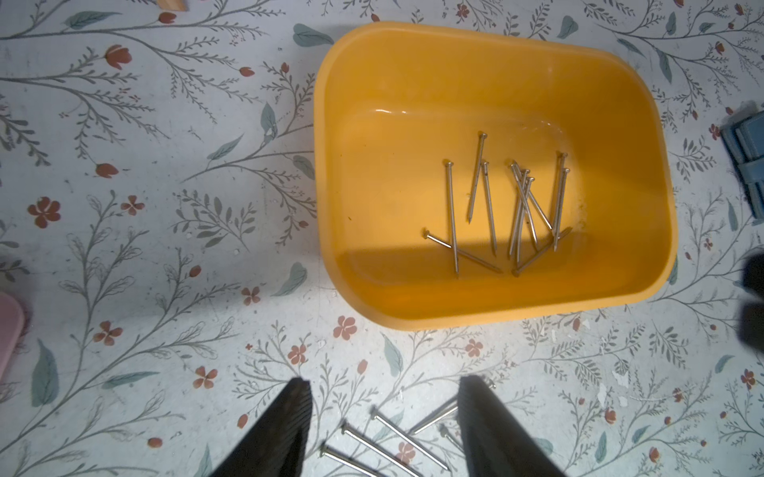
Query: If the hand keeps moving straight where it points, how far until the fingertips are level with the nail located at (484, 134)?
Result: 17.9 centimeters.
Query: The nail located at (484, 134) - up or down from the gripper's centerline in the wrist image?
Result: Up.
Query: Need the left-right offset of the nail located at (484, 134) wrt the fingertips.
Result: 8.8 centimeters right.
